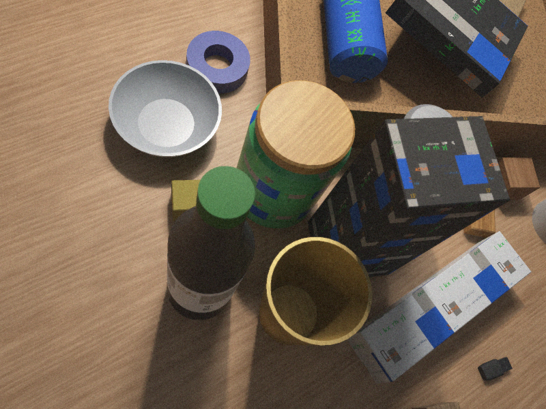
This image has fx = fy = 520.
### Between the block at pixel (519, 176) and the box at pixel (437, 308), which is nearer the lens? Use a full sentence.
Comparing the box at pixel (437, 308) and the block at pixel (519, 176), the smaller distance from the camera belongs to the box.

### Kindly provide the distance between the block at pixel (519, 176) and the bottle at pixel (211, 245). Report lengths in cm. Use a full sentence.
The bottle at pixel (211, 245) lies at a distance from the block at pixel (519, 176) of about 39.2 centimeters.

### Q: distance between pixel (456, 270) and pixel (108, 188) (cm)? Use a full sentence.
The estimated distance from pixel (108, 188) to pixel (456, 270) is 34.3 centimeters.

### Order pixel (456, 270) and the bottle at pixel (211, 245) by distance to the camera: which is closest? Use a full sentence.
Of pixel (456, 270) and the bottle at pixel (211, 245), the one in front from the camera's view is the bottle at pixel (211, 245).

